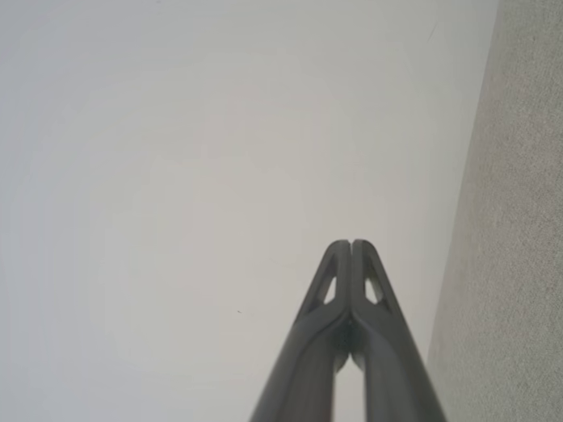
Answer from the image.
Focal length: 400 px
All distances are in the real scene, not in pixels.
Measured point to point, pixel (480,28) and pixel (161,68) are 0.399 meters apart.
Pixel (467,14) sits 0.468 meters from the camera.
From the lens, pixel (161,68) is about 0.518 meters away.
The segment joining pixel (349,13) and pixel (339,49) has a length of 0.043 meters.
The Euclidean distance from pixel (35,185) to pixel (467,14) measures 0.603 meters.
